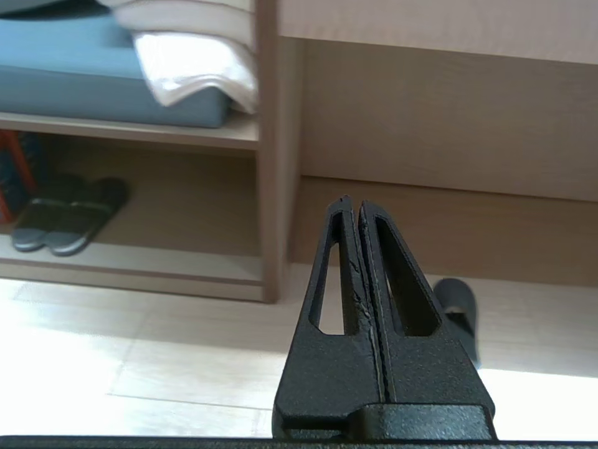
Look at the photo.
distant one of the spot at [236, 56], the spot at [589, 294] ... the spot at [589, 294]
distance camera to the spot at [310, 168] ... 130.5 cm
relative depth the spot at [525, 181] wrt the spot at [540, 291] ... 25.4 cm
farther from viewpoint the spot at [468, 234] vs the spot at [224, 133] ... the spot at [468, 234]
